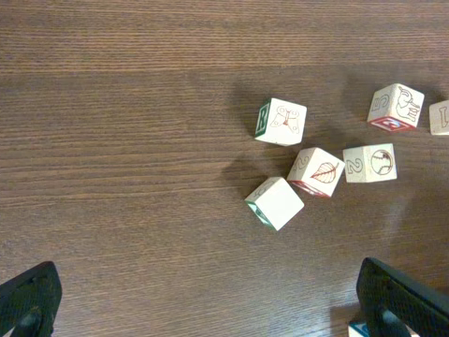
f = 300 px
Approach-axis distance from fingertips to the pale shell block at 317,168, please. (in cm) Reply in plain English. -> 14.7 centimetres or so.
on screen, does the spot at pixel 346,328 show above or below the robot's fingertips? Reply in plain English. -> In the photo, the spot at pixel 346,328 is below the robot's fingertips.
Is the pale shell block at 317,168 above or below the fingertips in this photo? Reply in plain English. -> In the photo, the pale shell block at 317,168 is above the fingertips.
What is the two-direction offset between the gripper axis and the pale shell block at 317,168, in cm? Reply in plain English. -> Shift 8.5 centimetres right and 3.4 centimetres down.
